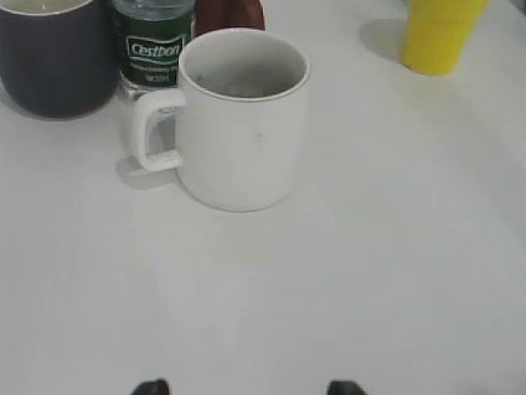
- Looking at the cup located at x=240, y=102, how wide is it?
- 4.1 inches wide.
